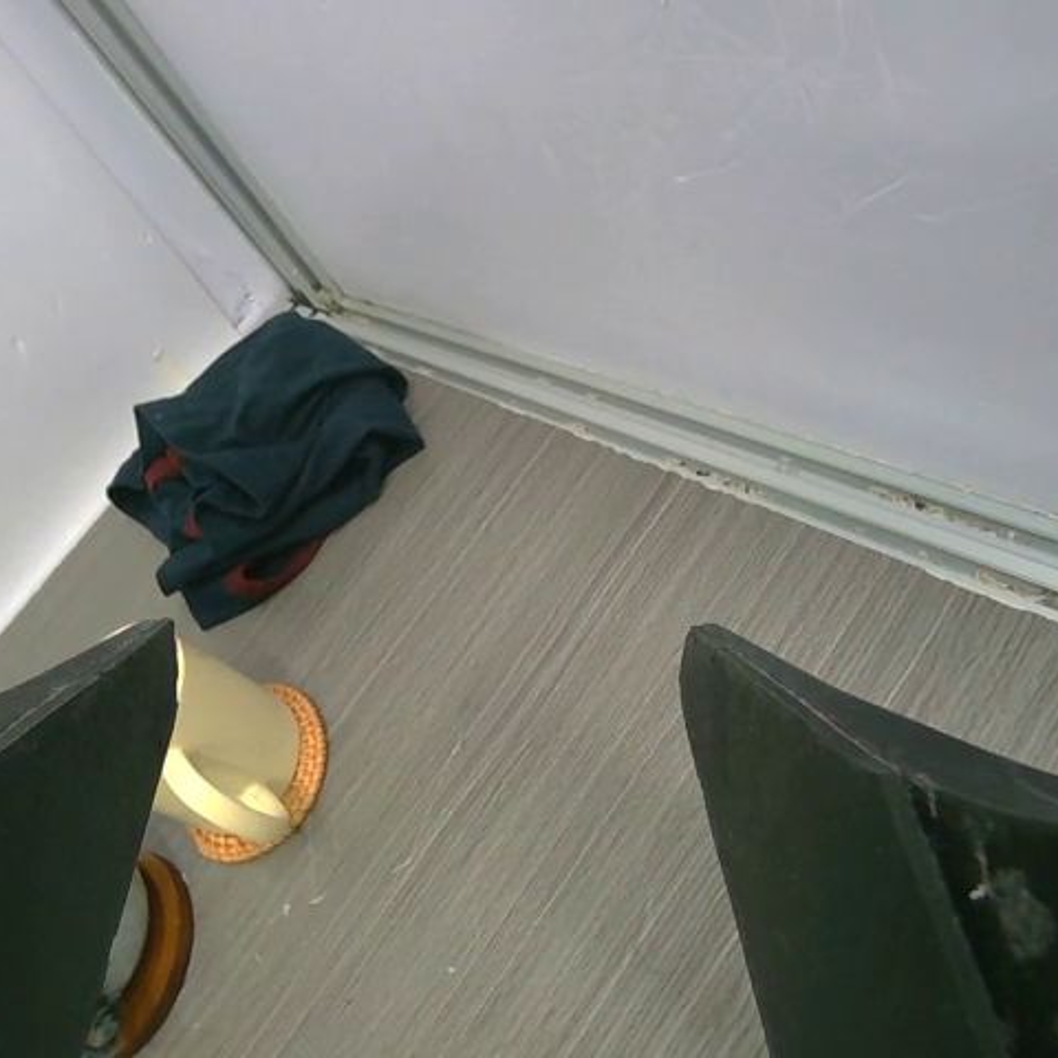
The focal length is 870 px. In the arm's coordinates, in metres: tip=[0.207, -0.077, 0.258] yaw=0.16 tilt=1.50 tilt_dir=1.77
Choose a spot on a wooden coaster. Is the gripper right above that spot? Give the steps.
Wooden coaster: at (305, 783)
Spot straight below the gripper: (740, 918)
Gap right in the picture ≈ -0.205 m
Gap up in the picture ≈ 0.085 m
Picture right, in the arm's axes = (cos(yaw), sin(yaw)) = (cos(0.16), sin(0.16)) = (0.987, 0.159)
Picture up, in the arm's axes = (-sin(yaw), cos(yaw)) = (-0.159, 0.987)
Move = gap right · picture right + gap up · picture up = -0.205 · (0.987, 0.159) + 0.085 · (-0.159, 0.987) = (-0.216, 0.051) m
Goal = tip + move = (0.207, -0.077) + (-0.216, 0.051) = (-0.009, -0.026) m
Length of the move = √((-0.216)² + 0.051²) = 0.222 m
Lined up (within 0.02 m)? 0.222 ≥ 0.02, so no
